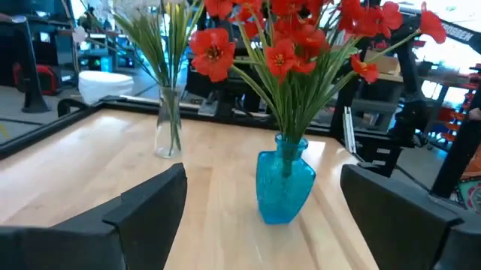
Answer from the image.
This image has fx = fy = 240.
[request] left/right distance from the fingertips to the large red blossom @ (213, 48)
Round it. Spell it out.
[reply] Left four centimetres.
[request] In the tool frame, what's the up-or-down component of the offset to the large red blossom @ (213, 48) from the tool axis? Round it. Spell it out.
[reply] Up six centimetres.
[request] Under 55 centimetres from my fingertips to the blue vase @ (286, 175)? True or false?
[reply] True.
[request] Work out how far the large red blossom @ (213, 48) is from the camera's viewpoint. Round it. Spell it out.
[reply] Twenty-six centimetres.
